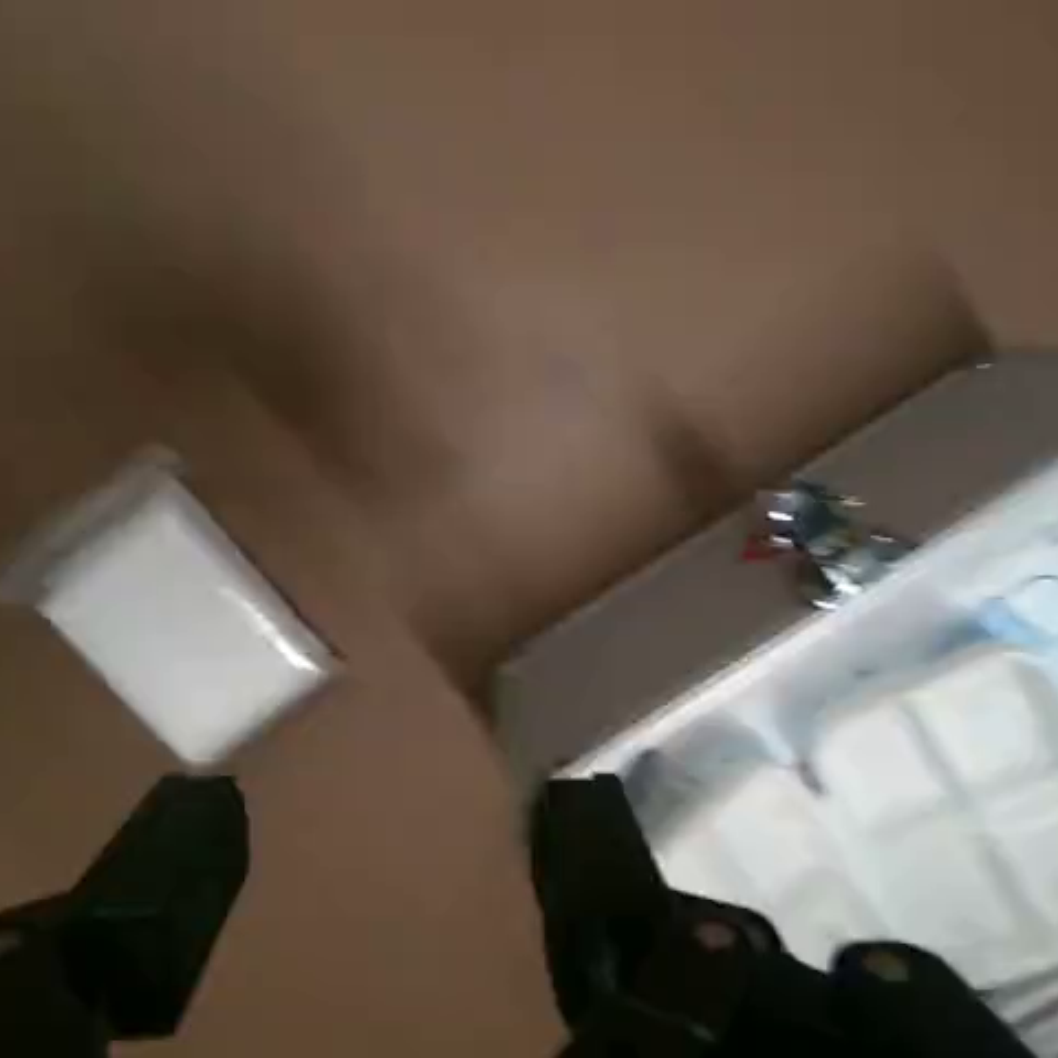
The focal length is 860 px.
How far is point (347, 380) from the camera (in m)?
0.34
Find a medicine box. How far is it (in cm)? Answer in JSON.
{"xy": [177, 624], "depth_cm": 33.4}
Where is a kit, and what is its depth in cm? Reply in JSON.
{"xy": [880, 730], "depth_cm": 27.3}
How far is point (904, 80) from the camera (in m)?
0.32
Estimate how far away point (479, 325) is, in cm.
33.5
